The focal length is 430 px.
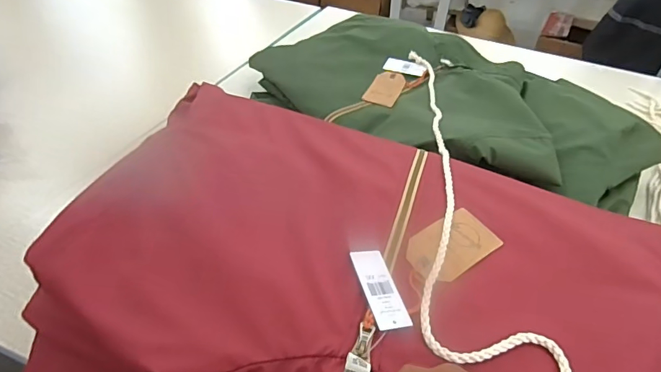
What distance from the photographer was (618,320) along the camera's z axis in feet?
1.174

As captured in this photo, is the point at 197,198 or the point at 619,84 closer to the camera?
the point at 197,198

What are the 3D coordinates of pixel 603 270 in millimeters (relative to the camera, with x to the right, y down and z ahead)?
(263, 81, 396)

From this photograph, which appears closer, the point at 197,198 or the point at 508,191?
the point at 197,198

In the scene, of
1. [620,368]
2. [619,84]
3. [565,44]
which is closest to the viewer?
[620,368]

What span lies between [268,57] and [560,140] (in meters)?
0.561

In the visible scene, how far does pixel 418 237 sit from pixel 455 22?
7.782ft

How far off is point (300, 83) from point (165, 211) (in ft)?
1.593

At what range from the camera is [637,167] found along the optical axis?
0.654 m

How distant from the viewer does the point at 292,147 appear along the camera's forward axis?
0.498 metres

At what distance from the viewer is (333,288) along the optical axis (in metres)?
0.377

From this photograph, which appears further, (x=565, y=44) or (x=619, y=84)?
(x=565, y=44)

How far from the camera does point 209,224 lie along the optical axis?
1.324ft

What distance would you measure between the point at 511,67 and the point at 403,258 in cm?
57.9

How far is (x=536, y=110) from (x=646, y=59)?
178.2cm

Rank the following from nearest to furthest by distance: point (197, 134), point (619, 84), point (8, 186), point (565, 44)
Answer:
1. point (197, 134)
2. point (8, 186)
3. point (619, 84)
4. point (565, 44)

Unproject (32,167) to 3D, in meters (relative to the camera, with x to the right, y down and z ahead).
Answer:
(-0.477, -0.029, 0.729)

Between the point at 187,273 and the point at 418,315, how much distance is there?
0.649 feet

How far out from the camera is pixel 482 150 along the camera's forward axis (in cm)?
56.6

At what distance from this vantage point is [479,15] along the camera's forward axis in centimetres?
245.2

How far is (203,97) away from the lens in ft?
1.823

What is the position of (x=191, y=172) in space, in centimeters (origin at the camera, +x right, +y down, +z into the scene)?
(-13.8, -1.4, 44.3)

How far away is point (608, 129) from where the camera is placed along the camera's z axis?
664 mm
